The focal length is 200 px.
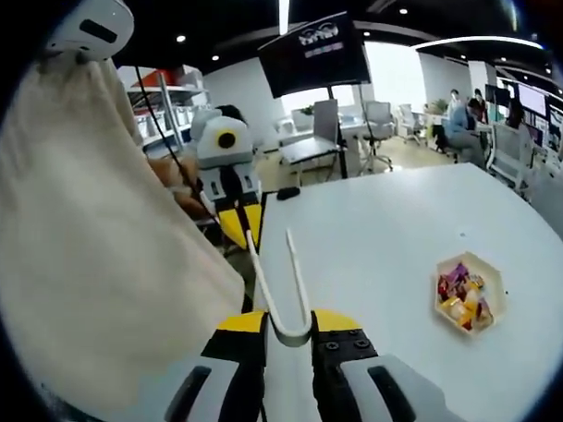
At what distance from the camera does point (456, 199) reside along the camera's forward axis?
0.509 meters

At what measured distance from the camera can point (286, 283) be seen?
435 millimetres

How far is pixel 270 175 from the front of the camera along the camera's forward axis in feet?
10.893

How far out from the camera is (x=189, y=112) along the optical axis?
2133 mm

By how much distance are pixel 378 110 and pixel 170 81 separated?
3.354 metres

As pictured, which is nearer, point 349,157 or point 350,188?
point 350,188

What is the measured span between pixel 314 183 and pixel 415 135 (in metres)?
2.954

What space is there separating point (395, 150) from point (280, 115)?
2542 mm

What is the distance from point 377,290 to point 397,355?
0.506ft

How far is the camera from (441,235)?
1.341 ft

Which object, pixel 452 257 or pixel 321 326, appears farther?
pixel 452 257

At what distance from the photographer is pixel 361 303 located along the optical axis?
1.112ft

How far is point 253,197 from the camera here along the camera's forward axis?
0.239 m

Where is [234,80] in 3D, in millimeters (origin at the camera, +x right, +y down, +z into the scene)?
(-1095, -2973, 3646)

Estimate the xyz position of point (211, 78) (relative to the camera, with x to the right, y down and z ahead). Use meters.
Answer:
(-1.670, -3.112, 3.612)

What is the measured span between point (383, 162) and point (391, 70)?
3.078m

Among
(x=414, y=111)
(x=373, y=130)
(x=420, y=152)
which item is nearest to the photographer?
(x=373, y=130)

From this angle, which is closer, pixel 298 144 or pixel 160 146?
pixel 298 144

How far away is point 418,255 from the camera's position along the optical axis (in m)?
0.388

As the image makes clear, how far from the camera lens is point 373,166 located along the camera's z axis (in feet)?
8.395

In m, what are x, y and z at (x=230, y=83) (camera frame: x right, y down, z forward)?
(-1.182, -2.921, 3.677)

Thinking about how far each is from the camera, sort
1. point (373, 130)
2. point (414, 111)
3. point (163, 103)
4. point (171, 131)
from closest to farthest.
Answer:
1. point (171, 131)
2. point (163, 103)
3. point (373, 130)
4. point (414, 111)

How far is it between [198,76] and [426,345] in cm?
368.9
